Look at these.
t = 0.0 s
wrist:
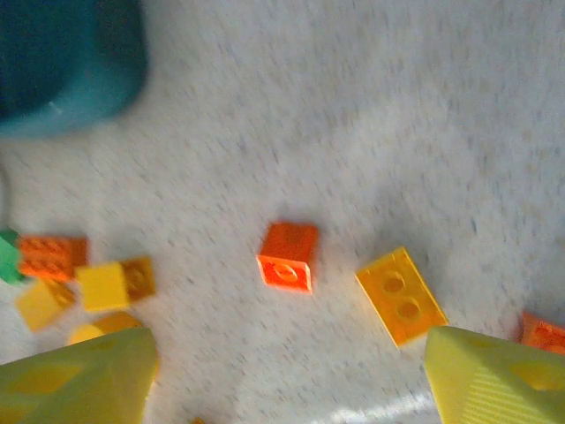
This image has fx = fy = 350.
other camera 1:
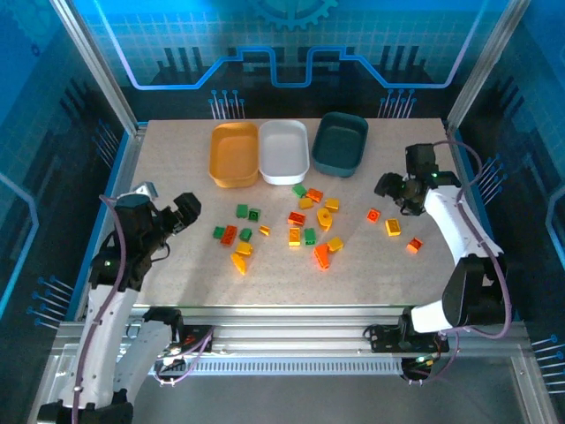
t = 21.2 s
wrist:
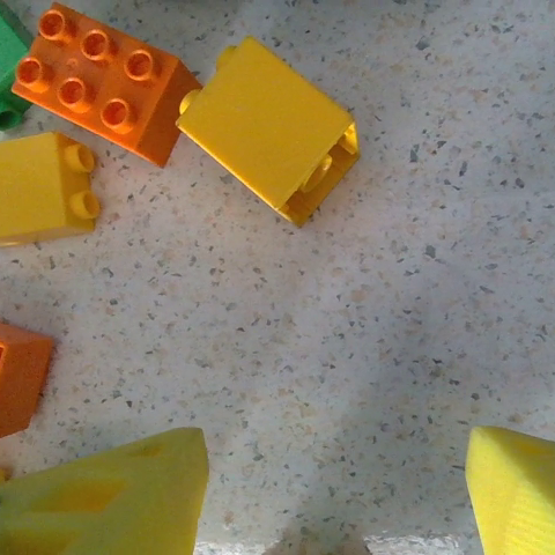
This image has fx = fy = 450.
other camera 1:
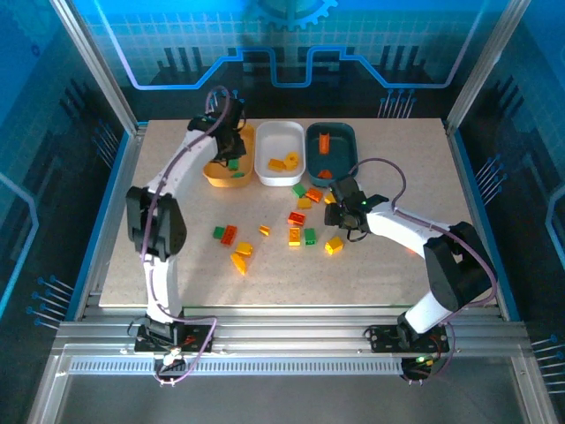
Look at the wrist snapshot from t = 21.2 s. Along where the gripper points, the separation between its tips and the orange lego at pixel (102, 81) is 83 millimeters.
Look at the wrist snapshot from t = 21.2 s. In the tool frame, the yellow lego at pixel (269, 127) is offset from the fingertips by 17 millimeters to the left, 56 millimeters up and 57 millimeters forward.
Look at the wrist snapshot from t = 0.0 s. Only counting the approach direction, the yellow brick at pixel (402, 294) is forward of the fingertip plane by 85 millimeters.
